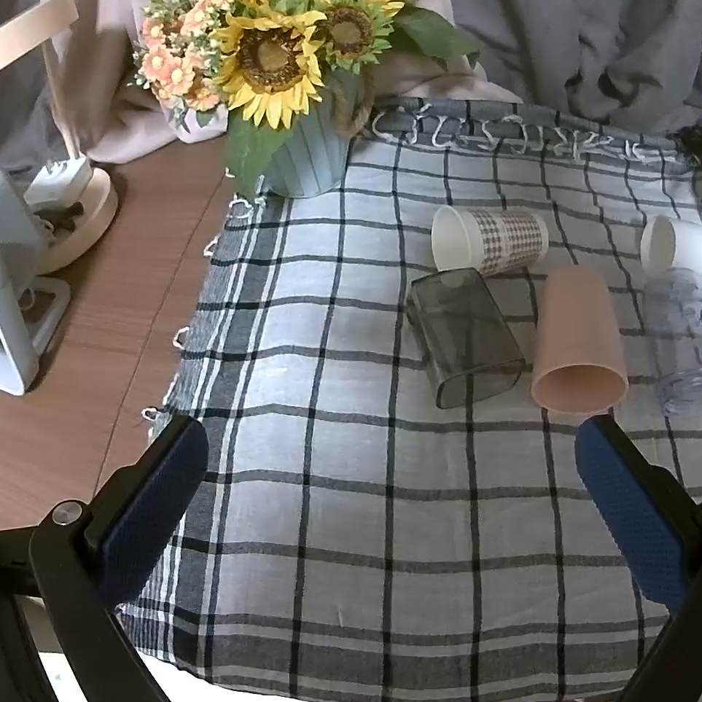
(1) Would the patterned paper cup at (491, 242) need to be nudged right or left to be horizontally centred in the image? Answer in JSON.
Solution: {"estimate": "left"}
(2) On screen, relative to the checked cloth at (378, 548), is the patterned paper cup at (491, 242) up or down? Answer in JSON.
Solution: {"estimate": "up"}
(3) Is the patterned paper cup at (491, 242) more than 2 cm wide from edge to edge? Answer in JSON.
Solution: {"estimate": true}
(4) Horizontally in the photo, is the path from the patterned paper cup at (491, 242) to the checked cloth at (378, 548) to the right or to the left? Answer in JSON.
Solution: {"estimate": "left"}
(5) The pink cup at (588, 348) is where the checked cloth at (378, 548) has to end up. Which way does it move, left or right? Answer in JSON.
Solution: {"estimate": "right"}
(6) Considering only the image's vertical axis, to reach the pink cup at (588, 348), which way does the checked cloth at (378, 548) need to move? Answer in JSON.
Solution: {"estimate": "up"}
